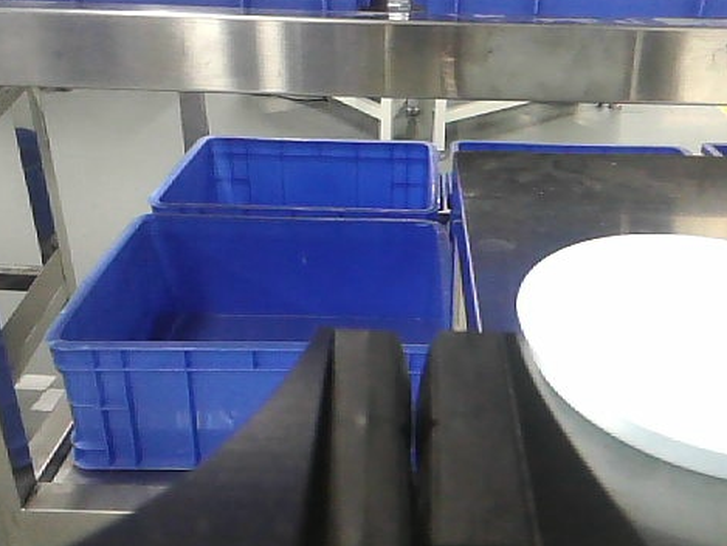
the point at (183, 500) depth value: 7.3 centimetres
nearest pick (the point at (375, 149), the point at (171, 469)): the point at (171, 469)
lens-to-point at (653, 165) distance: 55.6 centimetres
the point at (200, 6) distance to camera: 57.6 centimetres
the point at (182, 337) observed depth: 109.0 centimetres
